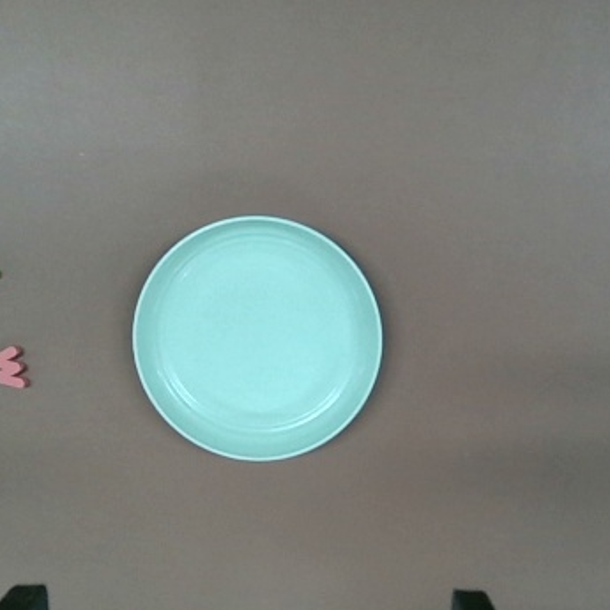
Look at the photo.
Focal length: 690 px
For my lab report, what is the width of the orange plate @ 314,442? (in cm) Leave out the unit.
no orange plate in this image

